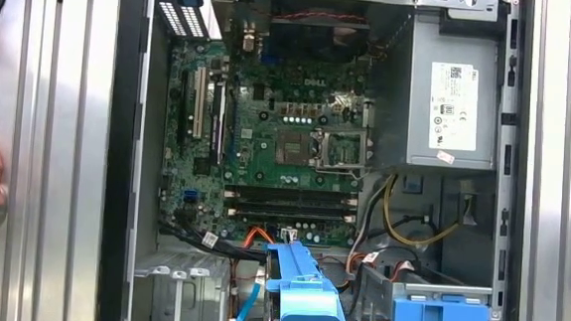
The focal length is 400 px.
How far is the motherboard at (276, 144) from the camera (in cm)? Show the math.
Actual size ≈ 24.6 cm
Opposite edges: (166, 136), (369, 151)
Size in pixels = √((369 - 166)² + (151 - 136)²) = 204 px
Distance from the camera = focal length × actual size / size in pixels = 400 × 24.6 / 204 = 48.2 cm
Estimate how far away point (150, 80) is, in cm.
41.3
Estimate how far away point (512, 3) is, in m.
0.345
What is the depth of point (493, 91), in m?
0.351
